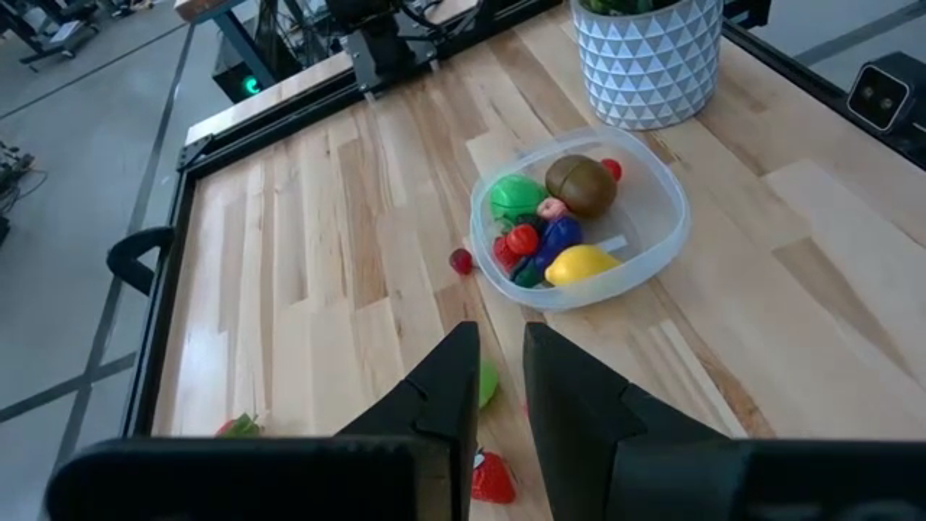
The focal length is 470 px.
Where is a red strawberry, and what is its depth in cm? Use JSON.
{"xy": [494, 486], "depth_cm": 31.0}
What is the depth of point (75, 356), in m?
1.931
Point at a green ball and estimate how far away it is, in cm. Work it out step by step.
Pixel: (515, 196)
Edge pixels: (491, 197), (544, 197)
Size in the image = 544 - 491 = 53 px
Real size ≈ 4.8 cm
Distance = focal length * real size / size in the image = 470 * 4.8 / 53 = 42.6 cm
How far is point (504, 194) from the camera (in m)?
0.420
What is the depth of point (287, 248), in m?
0.554
